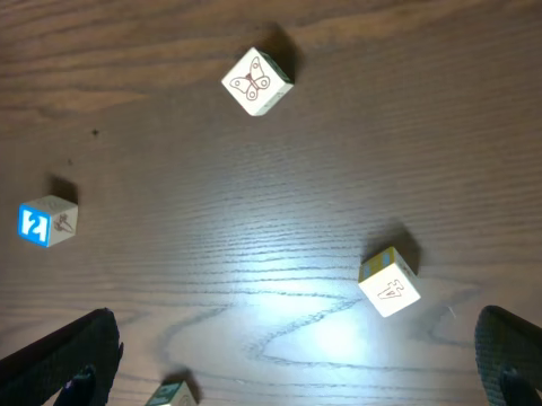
To be placed on the cube seen at (255, 82), does the numbered block seen at (50, 213) have to go down or up in the frame? Answer: up
Please indicate whether the robot's gripper is to the left or right of the numbered block seen at (50, 213) in the image. Answer: right
Tell me if the gripper is on the right or left side of the cube seen at (255, 82) as shown in the photo. Answer: right
Would the fingertips stop short of being level with the cube seen at (255, 82) if the gripper moved 130 mm the way it points? Reply YES or NO. Answer: YES
If the gripper travels 300 mm the way it's pointing, do its fingertips pass the point level with the numbered block seen at (50, 213)? Reply YES or NO. Answer: YES
